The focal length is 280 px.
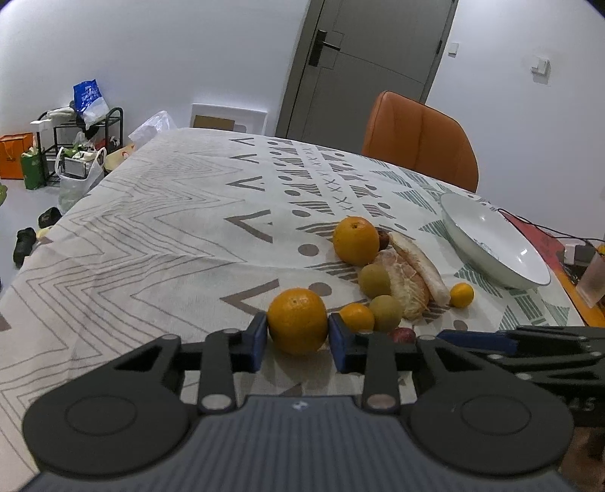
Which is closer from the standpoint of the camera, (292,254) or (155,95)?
(292,254)

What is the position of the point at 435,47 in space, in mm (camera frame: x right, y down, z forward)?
(873, -1323, 1295)

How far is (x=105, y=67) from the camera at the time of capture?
44.41 inches

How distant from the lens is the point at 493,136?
102.6 cm

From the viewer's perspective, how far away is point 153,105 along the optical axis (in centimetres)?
137.2

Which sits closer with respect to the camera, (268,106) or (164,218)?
(164,218)

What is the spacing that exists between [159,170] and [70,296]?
20.2cm

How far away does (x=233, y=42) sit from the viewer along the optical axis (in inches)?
48.25

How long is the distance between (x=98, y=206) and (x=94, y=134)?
1.656 meters

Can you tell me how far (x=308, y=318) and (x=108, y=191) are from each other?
9.68 inches

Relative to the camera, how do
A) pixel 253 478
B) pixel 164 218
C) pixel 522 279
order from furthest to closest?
pixel 522 279
pixel 164 218
pixel 253 478

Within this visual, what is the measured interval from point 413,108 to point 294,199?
0.685m

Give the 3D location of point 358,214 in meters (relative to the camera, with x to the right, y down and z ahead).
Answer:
(0.066, -0.043, 0.312)

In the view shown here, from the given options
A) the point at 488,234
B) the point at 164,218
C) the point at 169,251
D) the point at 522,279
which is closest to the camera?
the point at 169,251

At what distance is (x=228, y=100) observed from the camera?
1.449 meters

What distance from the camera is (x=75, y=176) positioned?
3.724ft

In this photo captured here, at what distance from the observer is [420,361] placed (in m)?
0.084

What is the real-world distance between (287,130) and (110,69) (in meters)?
1.237

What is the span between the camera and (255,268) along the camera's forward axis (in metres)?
0.212

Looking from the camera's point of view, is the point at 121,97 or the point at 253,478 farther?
the point at 121,97

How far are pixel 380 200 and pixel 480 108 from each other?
1.280 m

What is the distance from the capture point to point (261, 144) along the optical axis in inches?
17.31

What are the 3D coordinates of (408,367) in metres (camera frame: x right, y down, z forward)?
(0.041, 0.043, 0.095)
